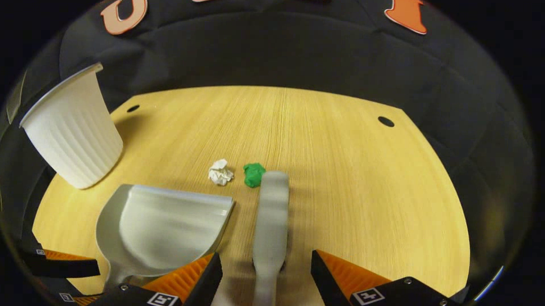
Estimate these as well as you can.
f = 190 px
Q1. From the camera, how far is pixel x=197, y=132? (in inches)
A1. About 15.1in

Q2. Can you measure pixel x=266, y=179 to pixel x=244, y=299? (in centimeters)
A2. About 17.6cm

